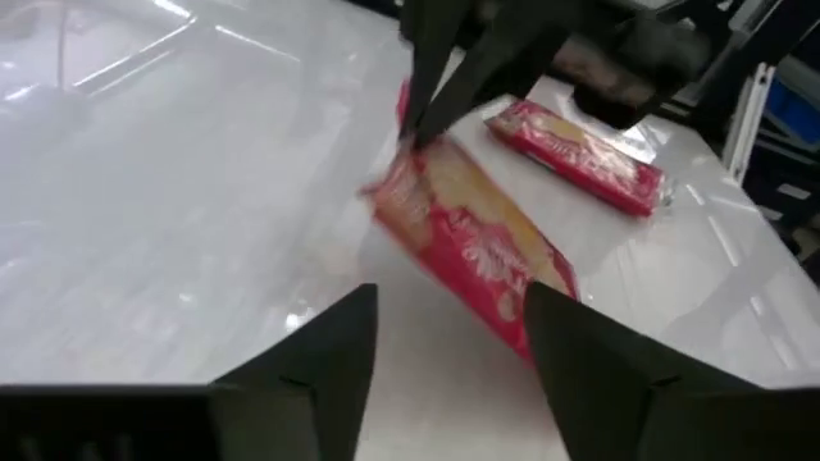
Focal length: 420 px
What's the forward offset of the bag at pixel (473, 243) from the fingertips along the tool axis, in millimeters? Use a full sentence.
Answer:
Projected onto the approach axis, the distance from the fingertips to the bag at pixel (473, 243) comes to 53 mm.
What's the horizontal offset of the bag at pixel (473, 243) from the tool tip in this view, in millimeters? Use a full sentence.
Answer:
The left/right displacement of the bag at pixel (473, 243) relative to the tool tip is 13 mm to the right.
